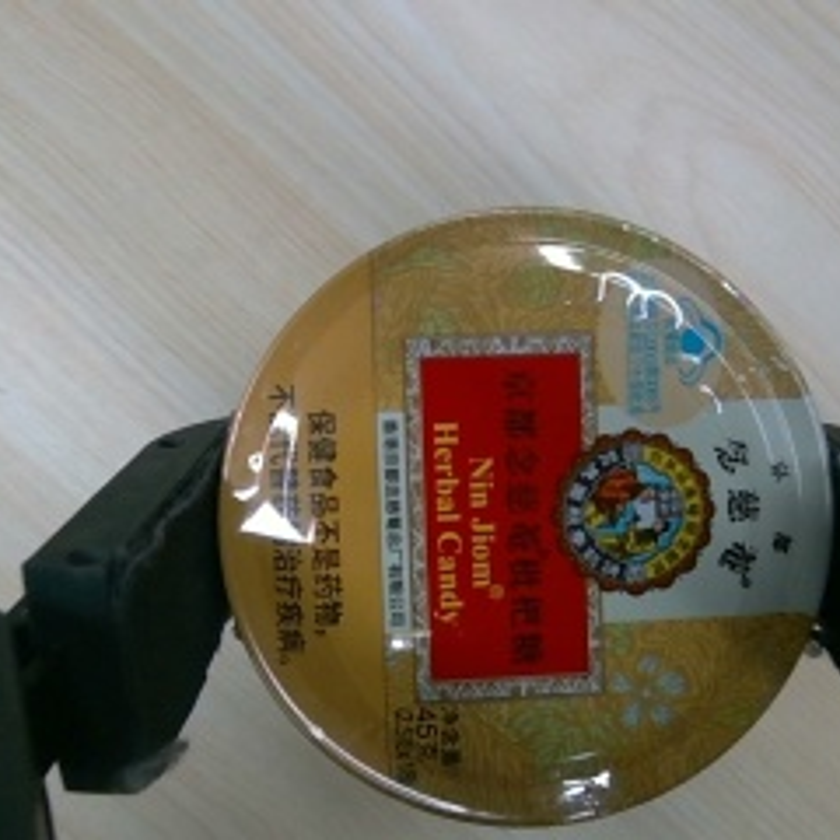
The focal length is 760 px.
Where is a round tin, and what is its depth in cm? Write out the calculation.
Pixel: (526, 505)
Edges: (222, 516), (827, 516)
Size in the image = 827 − 222 = 605 px
Physical size ≈ 5.9 cm
Depth = focal length × physical size ÷ size in the image = 760 × 5.9 ÷ 605 = 7.4 cm
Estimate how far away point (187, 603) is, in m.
0.07
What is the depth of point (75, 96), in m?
0.16
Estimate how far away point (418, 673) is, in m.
0.07
